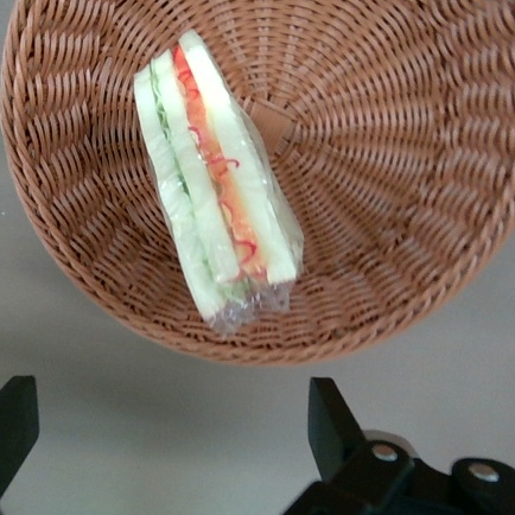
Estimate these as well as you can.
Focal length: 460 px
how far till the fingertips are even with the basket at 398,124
Around 5.2 inches.
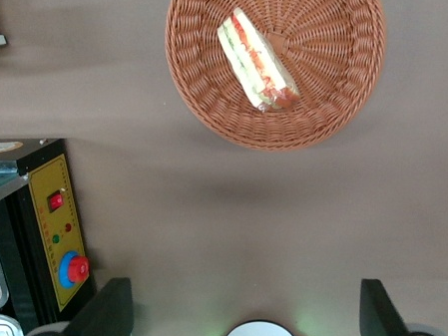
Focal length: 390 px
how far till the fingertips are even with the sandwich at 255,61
Around 13.6 inches.
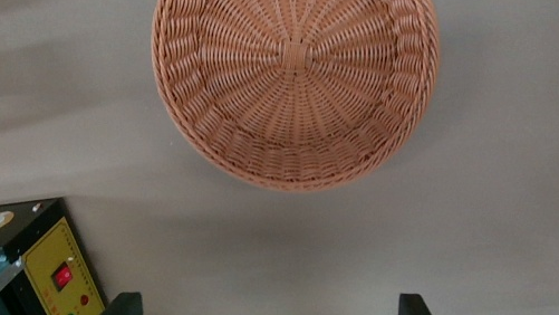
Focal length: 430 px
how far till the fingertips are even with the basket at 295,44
Around 13.2 inches.
